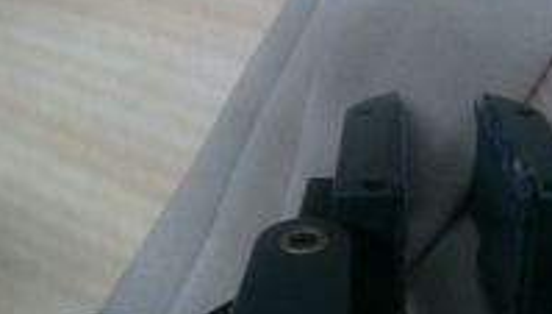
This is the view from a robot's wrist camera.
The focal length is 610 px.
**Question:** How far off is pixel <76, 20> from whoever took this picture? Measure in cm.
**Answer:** Approximately 16.6 cm.

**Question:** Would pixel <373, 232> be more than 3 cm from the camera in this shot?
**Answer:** Yes

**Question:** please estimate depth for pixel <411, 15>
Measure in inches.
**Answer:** I'd estimate 3.9 in.

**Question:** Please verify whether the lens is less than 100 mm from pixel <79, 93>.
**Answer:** No

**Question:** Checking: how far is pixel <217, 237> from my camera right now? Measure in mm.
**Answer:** I'd say 106 mm.

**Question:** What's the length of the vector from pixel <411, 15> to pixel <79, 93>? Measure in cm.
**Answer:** Best guess: 8.9 cm.

